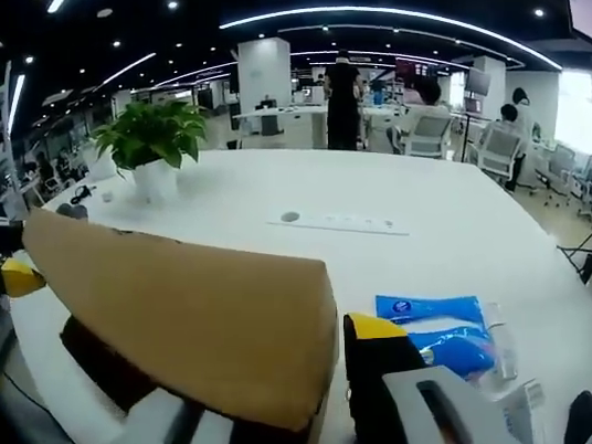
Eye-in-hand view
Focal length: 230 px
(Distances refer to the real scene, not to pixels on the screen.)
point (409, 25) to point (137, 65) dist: 21.1 feet
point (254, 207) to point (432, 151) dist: 7.5 feet
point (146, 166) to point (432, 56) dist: 23.3 feet
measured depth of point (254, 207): 1.8 feet
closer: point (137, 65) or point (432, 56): Point (137, 65)
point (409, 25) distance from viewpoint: 10.3 feet
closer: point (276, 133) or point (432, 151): Point (432, 151)
